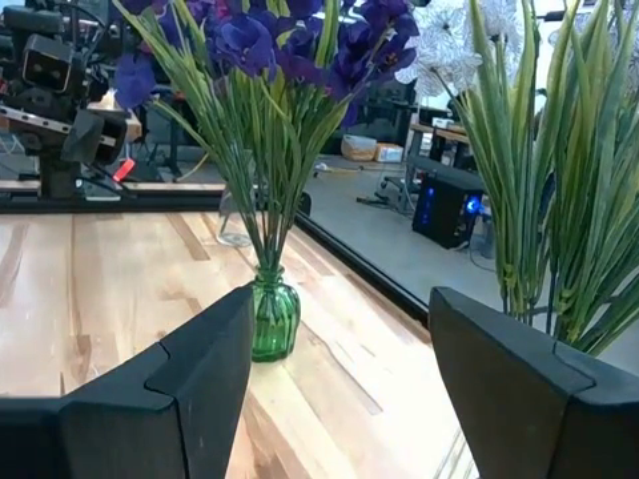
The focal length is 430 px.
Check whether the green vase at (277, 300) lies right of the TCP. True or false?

false

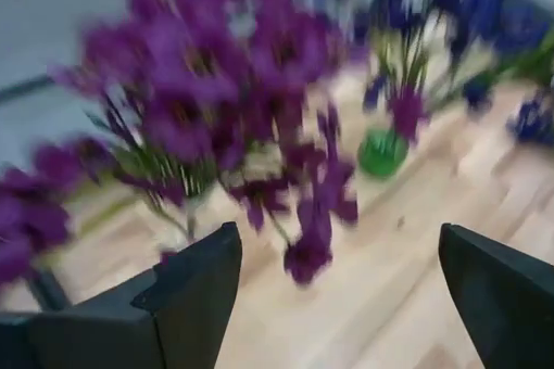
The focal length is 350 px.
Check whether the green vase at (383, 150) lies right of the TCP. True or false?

true

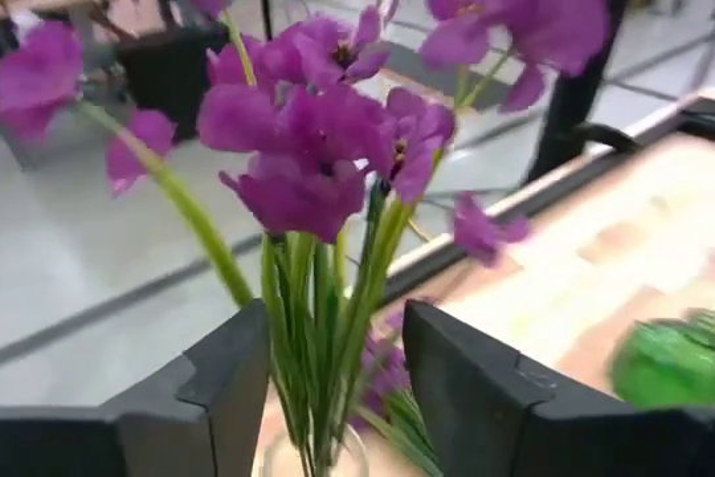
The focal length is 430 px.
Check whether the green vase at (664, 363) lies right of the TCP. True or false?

true

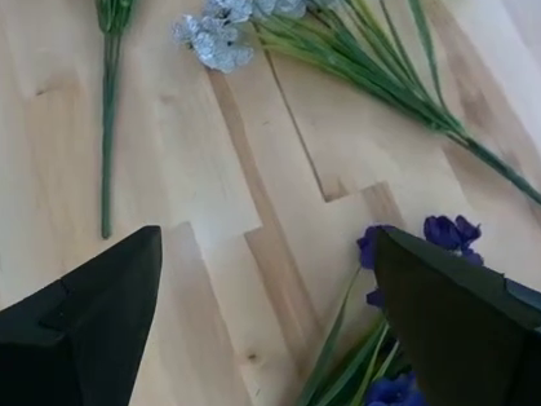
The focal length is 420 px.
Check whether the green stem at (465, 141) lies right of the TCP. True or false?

true

